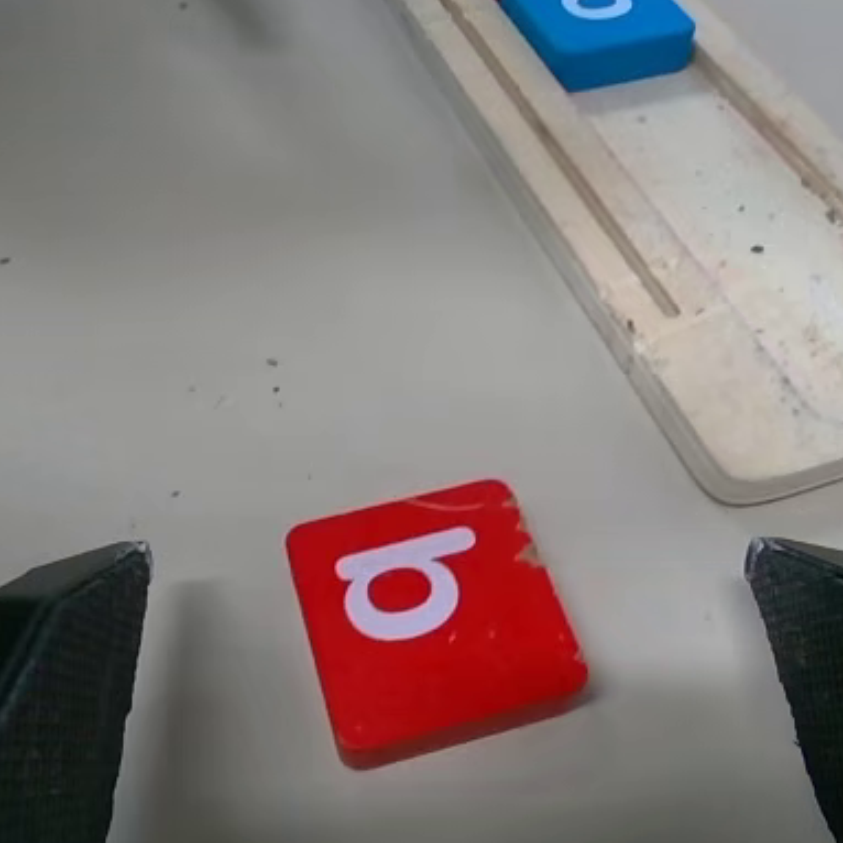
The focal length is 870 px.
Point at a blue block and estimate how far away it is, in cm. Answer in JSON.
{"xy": [601, 23], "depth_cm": 16.8}
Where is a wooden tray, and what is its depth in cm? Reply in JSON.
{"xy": [797, 326], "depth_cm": 13.3}
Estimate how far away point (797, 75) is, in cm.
17.3
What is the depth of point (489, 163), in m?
0.161
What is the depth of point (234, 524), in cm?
12.1
